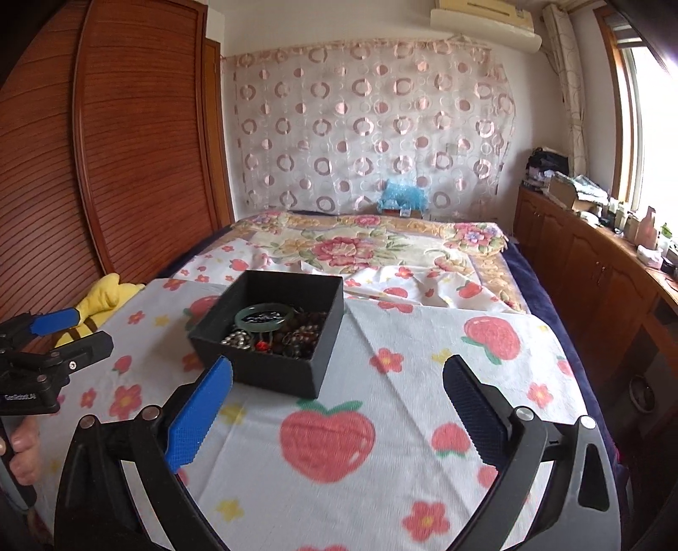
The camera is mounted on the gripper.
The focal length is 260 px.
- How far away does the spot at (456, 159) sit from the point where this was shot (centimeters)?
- 166.9cm
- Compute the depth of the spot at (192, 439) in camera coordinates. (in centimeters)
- 6.6cm
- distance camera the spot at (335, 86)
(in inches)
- 61.1in
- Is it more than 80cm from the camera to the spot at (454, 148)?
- yes
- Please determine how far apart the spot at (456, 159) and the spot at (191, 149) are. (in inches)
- 69.8in
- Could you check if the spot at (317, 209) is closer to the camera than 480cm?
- yes
